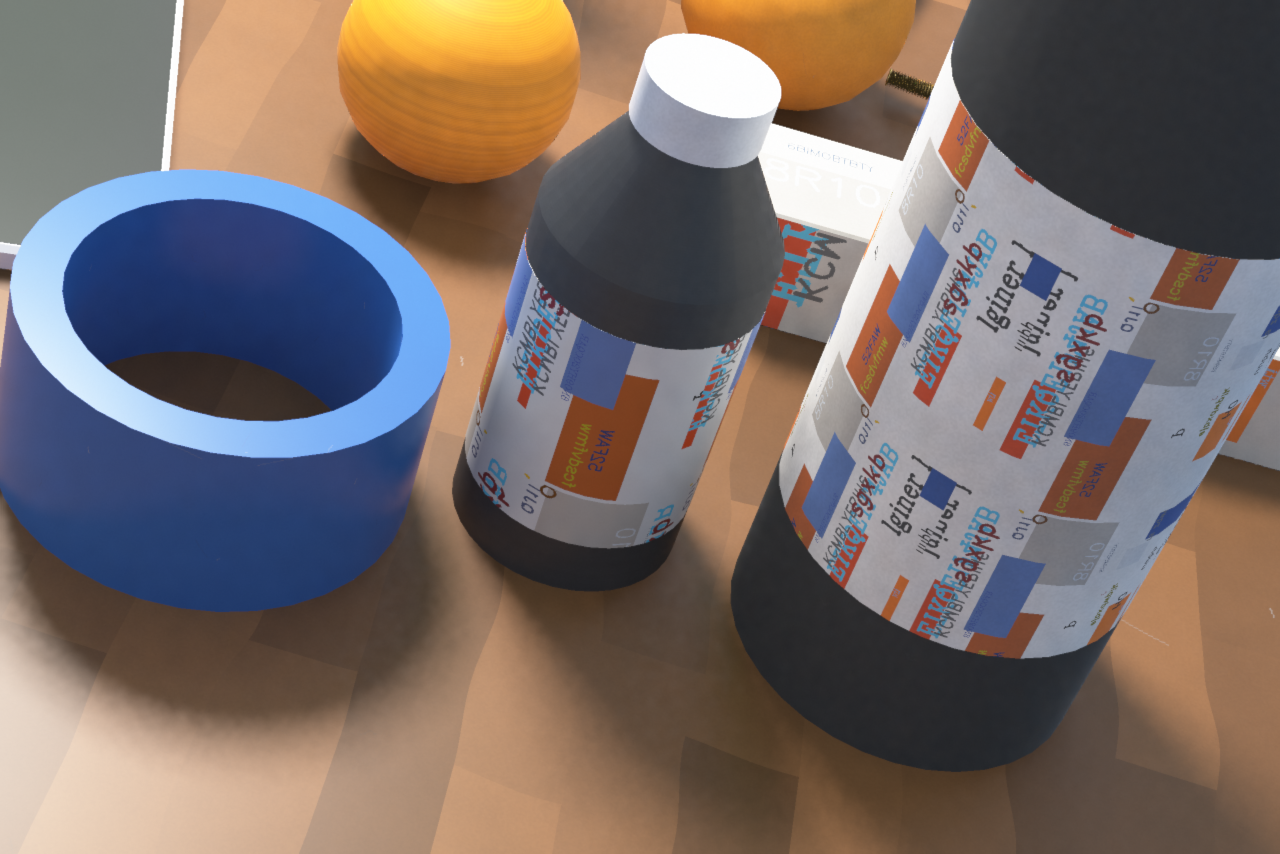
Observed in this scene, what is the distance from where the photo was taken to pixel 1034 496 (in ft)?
1.62

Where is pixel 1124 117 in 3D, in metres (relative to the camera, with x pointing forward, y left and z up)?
(0.437, -0.089, 0.057)

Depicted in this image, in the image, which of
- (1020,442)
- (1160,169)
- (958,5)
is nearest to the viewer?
(1160,169)

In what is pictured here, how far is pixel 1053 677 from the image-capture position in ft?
1.76

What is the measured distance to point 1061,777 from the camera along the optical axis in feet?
1.84

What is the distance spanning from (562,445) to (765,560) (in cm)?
5.7

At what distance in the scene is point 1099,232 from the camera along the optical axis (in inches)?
17.78

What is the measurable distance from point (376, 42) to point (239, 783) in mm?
224

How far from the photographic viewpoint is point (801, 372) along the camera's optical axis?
64.8 centimetres

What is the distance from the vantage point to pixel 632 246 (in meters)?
0.50

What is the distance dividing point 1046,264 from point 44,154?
0.931 ft

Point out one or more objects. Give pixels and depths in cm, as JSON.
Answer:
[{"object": "bottle", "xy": [626, 326], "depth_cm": 51.0}]

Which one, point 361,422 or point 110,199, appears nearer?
point 361,422

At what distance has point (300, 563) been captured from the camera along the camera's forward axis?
526mm

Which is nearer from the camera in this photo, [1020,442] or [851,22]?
[1020,442]

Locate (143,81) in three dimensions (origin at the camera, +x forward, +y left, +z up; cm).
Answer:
(65.1, 13.6, 9.5)

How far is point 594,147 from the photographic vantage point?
51.3cm

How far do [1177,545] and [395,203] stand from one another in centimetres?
23.2
